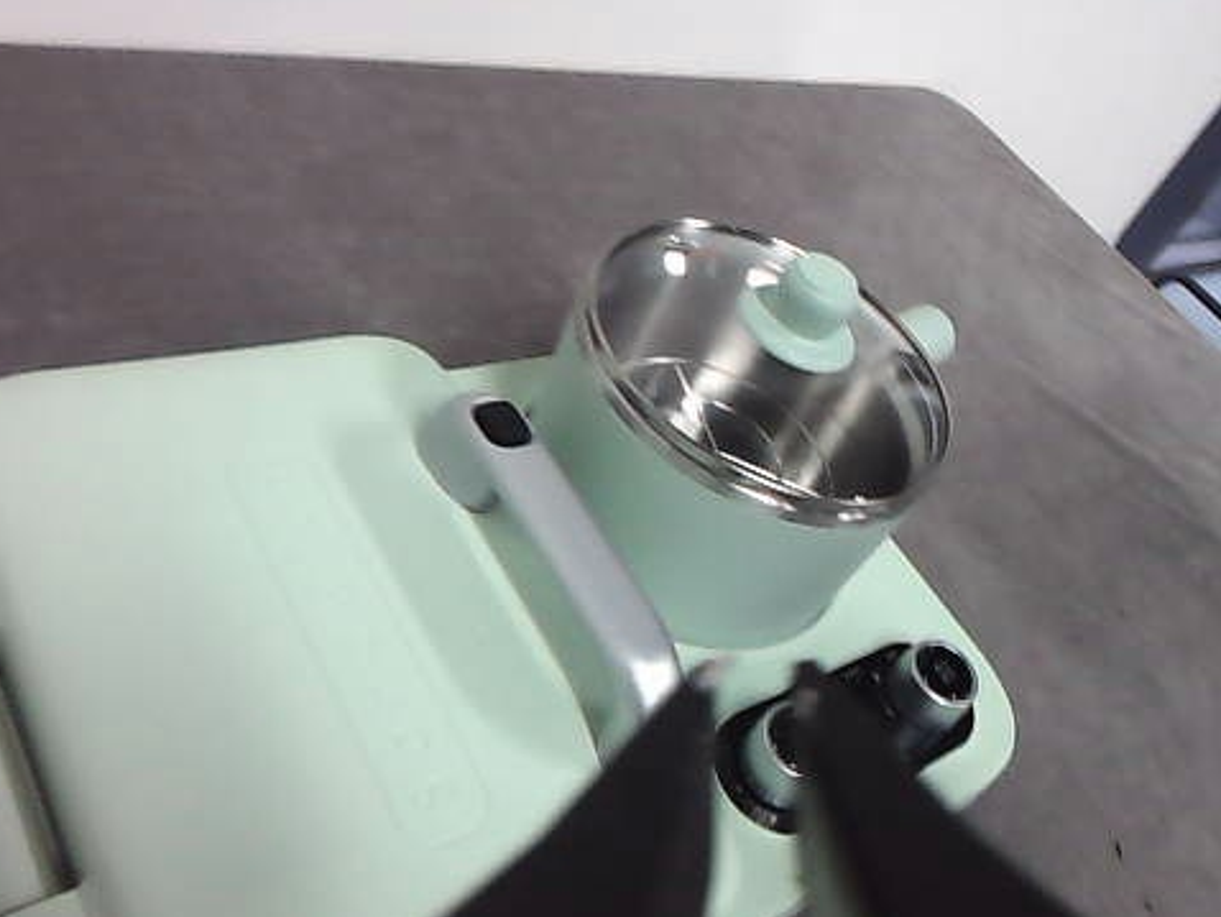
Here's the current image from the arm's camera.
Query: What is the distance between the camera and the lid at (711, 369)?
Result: Estimated at 486 mm.
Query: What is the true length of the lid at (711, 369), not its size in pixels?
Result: About 153 mm, I think.
